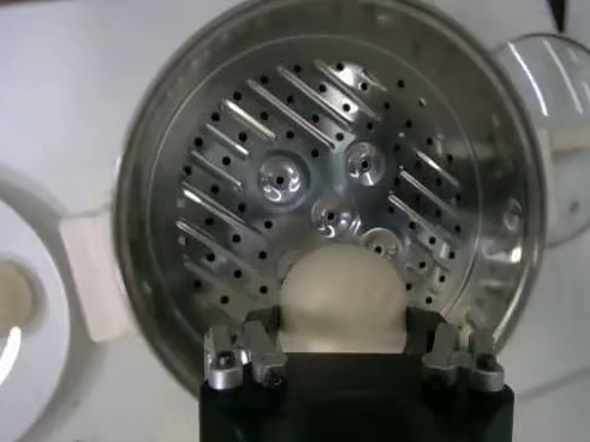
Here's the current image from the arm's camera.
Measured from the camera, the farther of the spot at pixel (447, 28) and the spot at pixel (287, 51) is the spot at pixel (287, 51).
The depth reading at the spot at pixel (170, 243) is 295 mm.
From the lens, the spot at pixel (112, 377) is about 446 mm away.
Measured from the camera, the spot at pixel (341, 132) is 317 mm away.
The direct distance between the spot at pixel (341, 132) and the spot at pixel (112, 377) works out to 365 mm.
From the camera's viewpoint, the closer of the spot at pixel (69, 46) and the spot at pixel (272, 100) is the spot at pixel (272, 100).
